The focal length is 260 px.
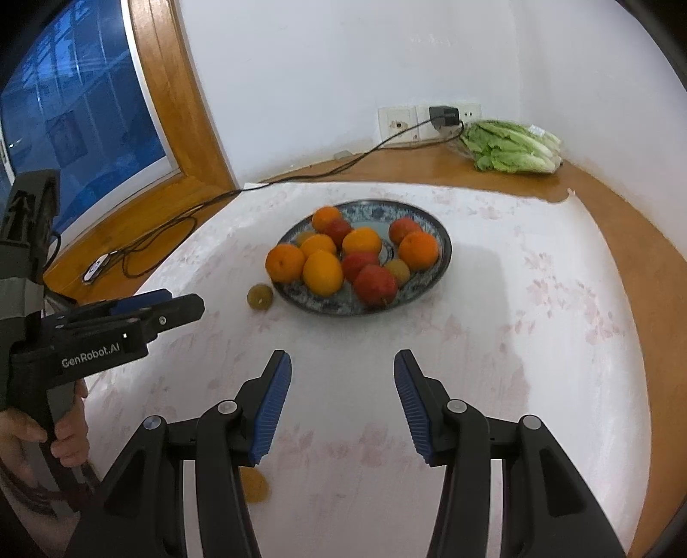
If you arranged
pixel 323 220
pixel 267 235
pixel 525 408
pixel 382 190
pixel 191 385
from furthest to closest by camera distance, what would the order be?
pixel 382 190, pixel 267 235, pixel 323 220, pixel 191 385, pixel 525 408

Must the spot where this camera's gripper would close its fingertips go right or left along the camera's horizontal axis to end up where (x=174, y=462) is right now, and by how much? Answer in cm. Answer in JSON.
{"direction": "left", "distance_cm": 5.4}

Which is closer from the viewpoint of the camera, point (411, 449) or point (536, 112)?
point (411, 449)

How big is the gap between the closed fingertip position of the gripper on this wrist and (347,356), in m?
0.064

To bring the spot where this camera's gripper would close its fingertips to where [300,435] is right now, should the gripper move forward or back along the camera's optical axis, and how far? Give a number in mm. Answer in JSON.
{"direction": "forward", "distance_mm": 25}

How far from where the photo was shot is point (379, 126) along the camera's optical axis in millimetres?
488

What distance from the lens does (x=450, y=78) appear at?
423mm

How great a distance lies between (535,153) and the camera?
1.072 ft

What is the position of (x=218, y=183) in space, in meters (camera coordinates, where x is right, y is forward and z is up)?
(-0.267, 0.482, 0.220)

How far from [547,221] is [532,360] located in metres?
0.212

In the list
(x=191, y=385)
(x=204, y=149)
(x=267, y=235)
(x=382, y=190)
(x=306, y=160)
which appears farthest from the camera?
(x=306, y=160)

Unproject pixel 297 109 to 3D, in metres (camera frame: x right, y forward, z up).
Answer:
(-0.094, 0.435, 0.358)

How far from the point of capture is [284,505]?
12.0 centimetres

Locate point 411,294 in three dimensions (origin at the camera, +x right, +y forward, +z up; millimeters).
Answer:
(53, 205, -5)

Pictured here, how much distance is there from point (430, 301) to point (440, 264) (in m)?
0.034

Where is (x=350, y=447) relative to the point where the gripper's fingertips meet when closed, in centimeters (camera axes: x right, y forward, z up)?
(0.3, 1.5, -6.3)

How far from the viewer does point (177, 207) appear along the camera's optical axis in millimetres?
478

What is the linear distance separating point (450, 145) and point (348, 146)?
0.706ft

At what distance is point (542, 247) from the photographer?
227mm

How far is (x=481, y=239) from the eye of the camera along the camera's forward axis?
0.252m

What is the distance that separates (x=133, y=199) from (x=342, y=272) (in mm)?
574

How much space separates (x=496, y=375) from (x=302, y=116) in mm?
537

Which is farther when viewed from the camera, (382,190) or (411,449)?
(382,190)

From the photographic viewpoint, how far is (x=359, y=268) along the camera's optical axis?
209 millimetres

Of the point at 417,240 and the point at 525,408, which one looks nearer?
the point at 525,408

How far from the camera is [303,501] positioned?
4.78 inches
